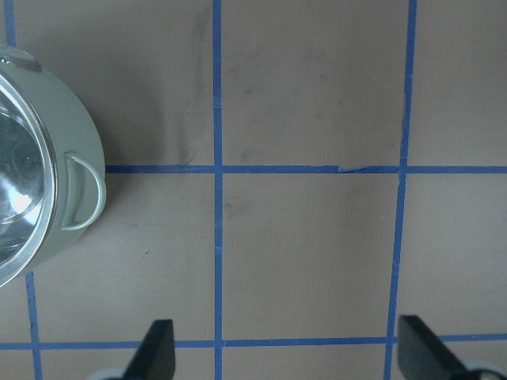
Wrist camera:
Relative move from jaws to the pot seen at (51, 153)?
left 7.6 in, up 3.0 in, forward 6.9 in
